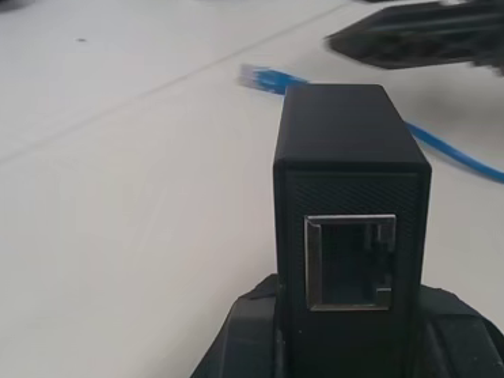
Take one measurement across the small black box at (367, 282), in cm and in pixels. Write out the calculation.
Real size ≈ 2.0 cm
Edge pixels: (280, 282), (419, 282)
Size in pixels = 419 − 280 = 139 px
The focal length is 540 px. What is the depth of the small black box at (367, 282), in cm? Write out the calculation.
Depth = focal length × real size ÷ size in pixels = 540 × 2.0 ÷ 139 = 7.8 cm
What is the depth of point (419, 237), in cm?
7.4
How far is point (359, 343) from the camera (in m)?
0.079
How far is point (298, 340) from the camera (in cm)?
7.9
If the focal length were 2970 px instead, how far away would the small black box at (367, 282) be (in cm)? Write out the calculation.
Depth = focal length × real size ÷ size in pixels = 2970 × 2.0 ÷ 139 = 42.7 cm
